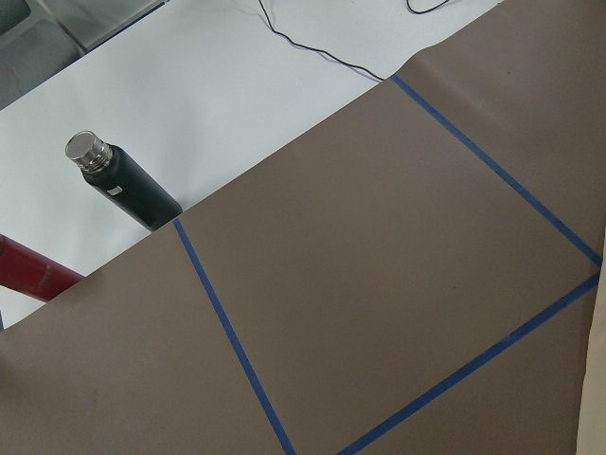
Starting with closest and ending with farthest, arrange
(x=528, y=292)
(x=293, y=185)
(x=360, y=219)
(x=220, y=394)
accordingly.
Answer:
(x=528, y=292) → (x=220, y=394) → (x=360, y=219) → (x=293, y=185)

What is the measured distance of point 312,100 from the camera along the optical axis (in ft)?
2.76

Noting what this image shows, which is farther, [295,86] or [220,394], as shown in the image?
[295,86]

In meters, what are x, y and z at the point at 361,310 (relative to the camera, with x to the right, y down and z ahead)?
(0.070, 0.098, 0.536)

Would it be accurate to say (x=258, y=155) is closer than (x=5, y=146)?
Yes

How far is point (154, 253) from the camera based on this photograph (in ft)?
2.14

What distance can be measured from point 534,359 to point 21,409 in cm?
65.1

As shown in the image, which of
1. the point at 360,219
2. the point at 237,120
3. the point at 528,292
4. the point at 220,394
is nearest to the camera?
the point at 528,292

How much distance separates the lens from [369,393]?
0.49 metres

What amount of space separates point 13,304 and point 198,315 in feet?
1.40

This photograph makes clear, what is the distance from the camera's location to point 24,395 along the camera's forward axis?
1.979 ft

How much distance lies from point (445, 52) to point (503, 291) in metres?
0.38

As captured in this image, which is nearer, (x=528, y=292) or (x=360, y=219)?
(x=528, y=292)

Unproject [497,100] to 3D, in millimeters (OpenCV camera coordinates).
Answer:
(270, -180, 613)

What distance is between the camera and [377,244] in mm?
568

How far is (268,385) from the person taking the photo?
525 mm

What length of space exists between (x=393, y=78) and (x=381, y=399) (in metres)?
0.47

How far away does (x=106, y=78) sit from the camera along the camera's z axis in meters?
1.04

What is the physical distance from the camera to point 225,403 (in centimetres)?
52.9

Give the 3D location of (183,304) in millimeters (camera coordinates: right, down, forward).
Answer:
(-164, 102, 602)

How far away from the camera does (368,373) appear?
502 mm

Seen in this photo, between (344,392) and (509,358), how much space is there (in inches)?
7.21

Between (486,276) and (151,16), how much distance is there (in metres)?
1.02
